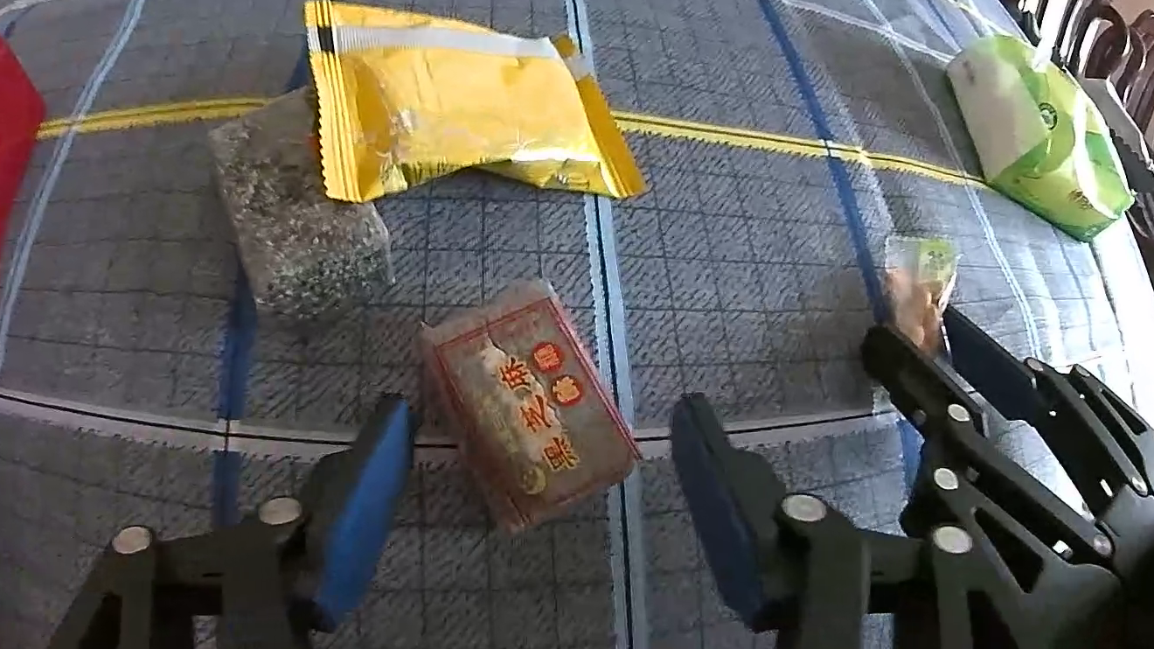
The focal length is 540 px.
Looking from the bottom of the picture upward, is the yellow packet located at (462, 109) seen later than the brown packet located at (527, 407)?
1) no 2) yes
Answer: 2
Would the brown packet located at (527, 407) have a smaller row number than the yellow packet located at (462, 109) in an image array where row 0 is the top?
1) no 2) yes
Answer: 1
